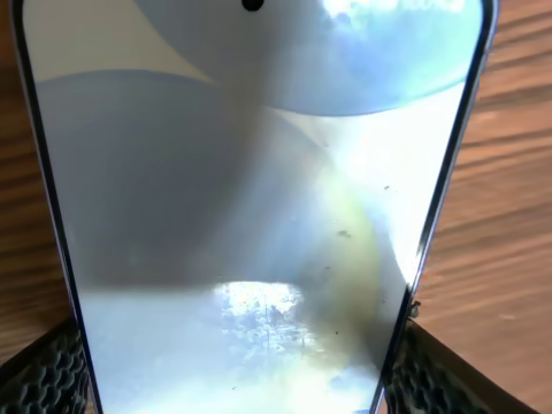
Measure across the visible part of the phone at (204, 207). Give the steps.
Real span ≈ 7.6 cm
Edge pixels: (51, 207), (441, 207)
Apparent span = 441 - 51 = 390 px
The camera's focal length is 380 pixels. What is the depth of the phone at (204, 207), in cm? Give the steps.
Depth = focal length * real span / apparent span = 380 * 7.6 / 390 = 7.4 cm
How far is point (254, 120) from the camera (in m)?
0.066
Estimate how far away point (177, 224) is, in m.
0.075
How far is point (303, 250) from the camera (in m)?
0.076
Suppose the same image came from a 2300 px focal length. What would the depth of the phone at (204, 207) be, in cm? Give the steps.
Depth = focal length * real span / apparent span = 2300 * 7.6 / 390 = 44.8 cm
